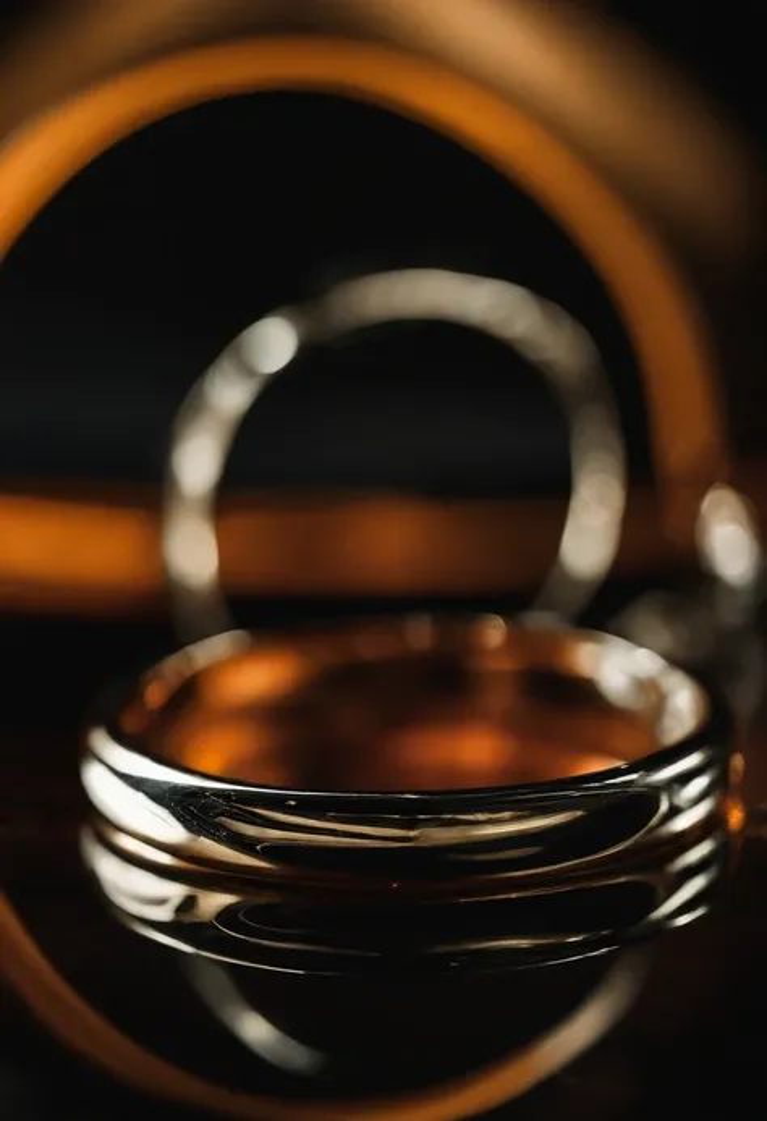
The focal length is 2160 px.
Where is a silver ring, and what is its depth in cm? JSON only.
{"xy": [411, 816], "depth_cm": 6.7}
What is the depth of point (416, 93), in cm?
9.4
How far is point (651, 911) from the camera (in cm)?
6.9
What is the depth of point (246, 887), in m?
0.070
